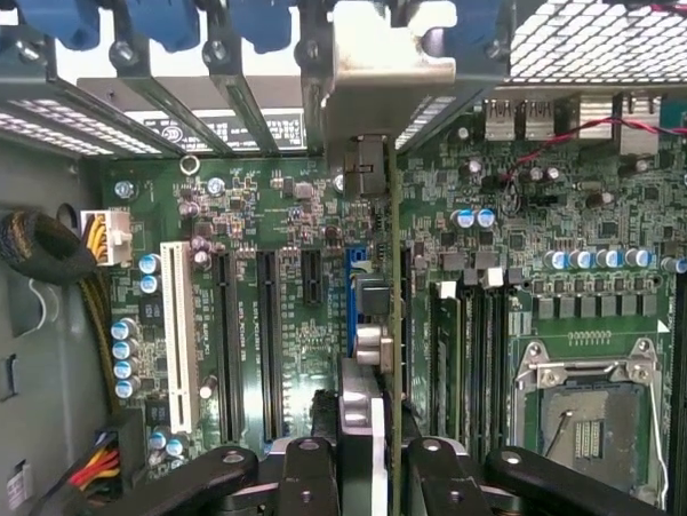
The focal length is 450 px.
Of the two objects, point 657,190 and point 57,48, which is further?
point 657,190

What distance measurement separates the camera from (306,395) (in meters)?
0.214

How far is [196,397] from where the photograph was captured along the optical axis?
20.6cm

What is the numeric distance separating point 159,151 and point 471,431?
194 millimetres

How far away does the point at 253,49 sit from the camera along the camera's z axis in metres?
0.098

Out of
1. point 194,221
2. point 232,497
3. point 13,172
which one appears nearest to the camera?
point 232,497

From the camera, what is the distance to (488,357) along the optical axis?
218mm

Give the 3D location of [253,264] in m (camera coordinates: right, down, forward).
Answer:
(-0.042, 0.003, 0.210)

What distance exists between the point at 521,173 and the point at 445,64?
13.6 cm

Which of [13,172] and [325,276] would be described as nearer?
[13,172]

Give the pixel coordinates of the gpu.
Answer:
(391, 332)

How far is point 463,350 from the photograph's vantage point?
8.48 inches

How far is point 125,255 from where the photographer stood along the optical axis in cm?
19.8

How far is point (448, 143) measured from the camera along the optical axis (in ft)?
0.693

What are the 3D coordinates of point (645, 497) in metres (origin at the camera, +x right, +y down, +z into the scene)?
(0.154, 0.122, 0.226)

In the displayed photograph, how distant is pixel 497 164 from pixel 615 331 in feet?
0.334

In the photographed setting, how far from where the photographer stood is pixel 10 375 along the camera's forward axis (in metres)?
0.151

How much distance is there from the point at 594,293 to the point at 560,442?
76 millimetres
